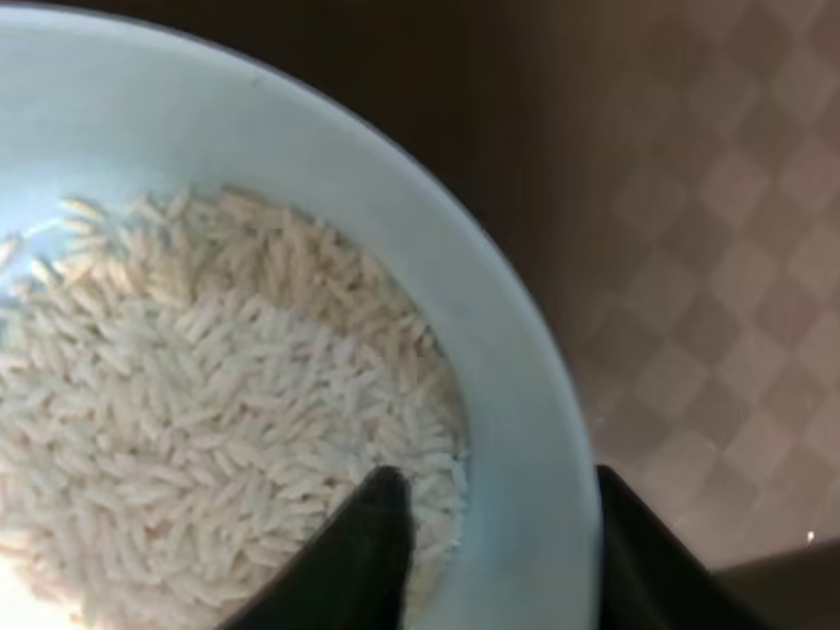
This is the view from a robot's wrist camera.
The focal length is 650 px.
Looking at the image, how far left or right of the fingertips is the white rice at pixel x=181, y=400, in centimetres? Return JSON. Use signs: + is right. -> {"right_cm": -4.8}
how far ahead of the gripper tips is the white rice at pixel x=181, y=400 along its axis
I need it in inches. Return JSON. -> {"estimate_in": 0.5}
